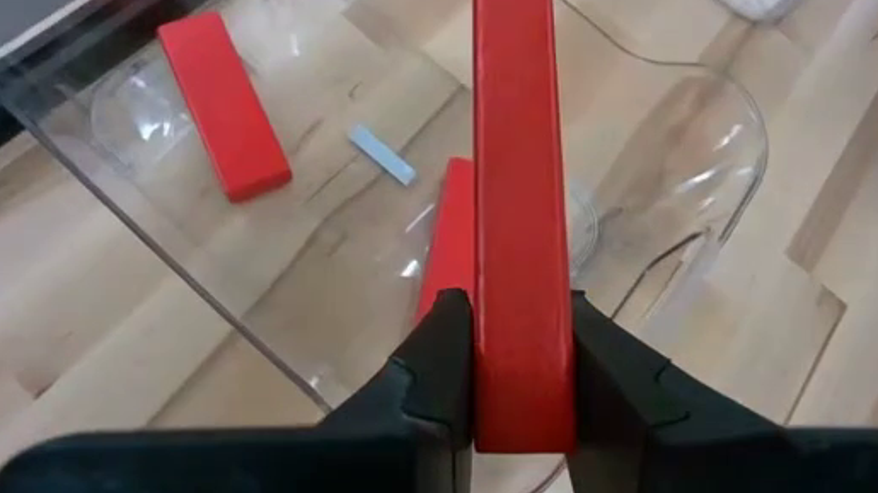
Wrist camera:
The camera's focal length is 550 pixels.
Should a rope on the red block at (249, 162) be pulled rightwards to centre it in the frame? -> Yes
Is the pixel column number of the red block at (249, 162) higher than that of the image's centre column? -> No
